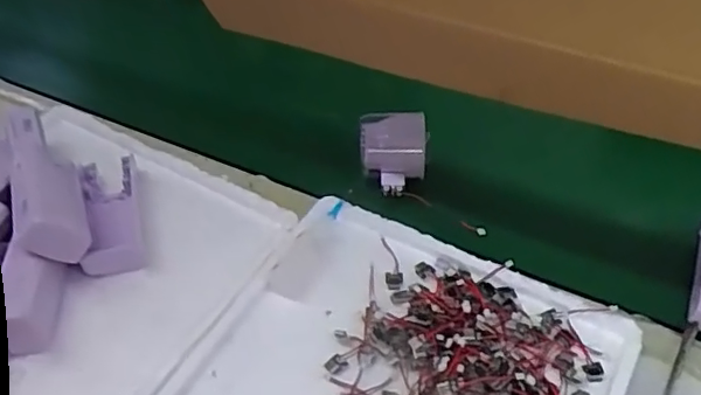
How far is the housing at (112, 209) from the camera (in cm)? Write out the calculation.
Opposite edges: (94, 163), (106, 275)
Real size ≈ 8.9 cm
Size in the image = √((106 - 94)² + (275 - 163)²) = 113 px
Focal length ≈ 660 px
Depth = focal length · real size / size in the image = 660 · 8.9 / 113 = 52.0 cm
